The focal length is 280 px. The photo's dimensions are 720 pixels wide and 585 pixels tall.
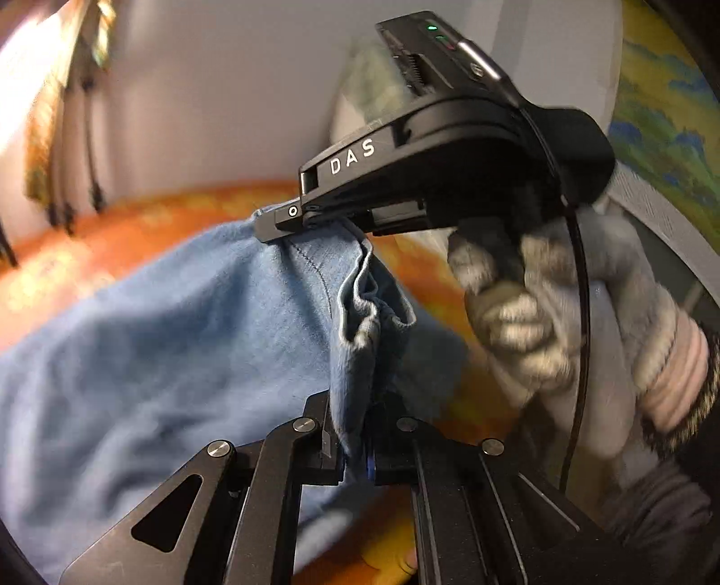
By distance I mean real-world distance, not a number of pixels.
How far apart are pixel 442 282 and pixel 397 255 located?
0.273ft

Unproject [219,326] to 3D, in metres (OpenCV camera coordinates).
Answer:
(-0.084, 0.018, 0.156)

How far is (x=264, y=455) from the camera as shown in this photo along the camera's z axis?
0.204 feet

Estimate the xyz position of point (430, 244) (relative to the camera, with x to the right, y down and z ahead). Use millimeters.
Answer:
(142, -102, 505)

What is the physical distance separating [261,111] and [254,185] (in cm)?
17.6

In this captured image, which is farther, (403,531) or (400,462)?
(403,531)

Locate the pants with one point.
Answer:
(157, 360)

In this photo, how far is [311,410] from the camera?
0.084 metres

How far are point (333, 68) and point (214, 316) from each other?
26.75 inches

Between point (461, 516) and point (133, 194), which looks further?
point (133, 194)

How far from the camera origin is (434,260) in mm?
451

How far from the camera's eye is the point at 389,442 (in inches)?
2.89

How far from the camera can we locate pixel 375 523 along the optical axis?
4.97 inches

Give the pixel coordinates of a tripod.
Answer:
(85, 135)

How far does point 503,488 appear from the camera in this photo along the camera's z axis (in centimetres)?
4.9

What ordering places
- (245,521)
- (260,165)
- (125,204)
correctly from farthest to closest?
(260,165) > (125,204) > (245,521)

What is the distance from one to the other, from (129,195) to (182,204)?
128 millimetres

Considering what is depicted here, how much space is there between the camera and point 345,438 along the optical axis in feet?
0.247

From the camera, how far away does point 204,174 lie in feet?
1.573
